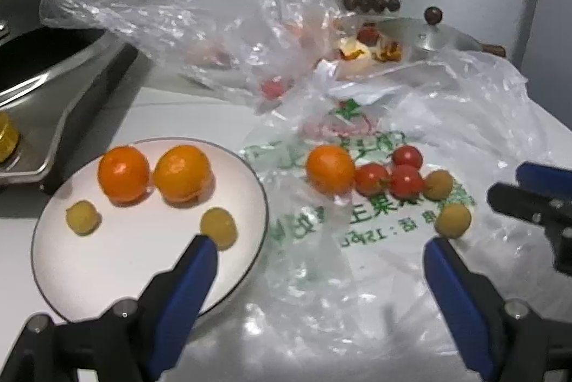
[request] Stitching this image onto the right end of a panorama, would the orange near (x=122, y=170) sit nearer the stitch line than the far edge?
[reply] yes
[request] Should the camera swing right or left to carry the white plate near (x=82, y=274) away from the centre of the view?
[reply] right
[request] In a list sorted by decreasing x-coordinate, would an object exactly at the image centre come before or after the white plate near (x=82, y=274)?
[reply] before
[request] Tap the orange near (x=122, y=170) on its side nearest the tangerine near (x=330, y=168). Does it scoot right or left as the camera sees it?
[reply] left
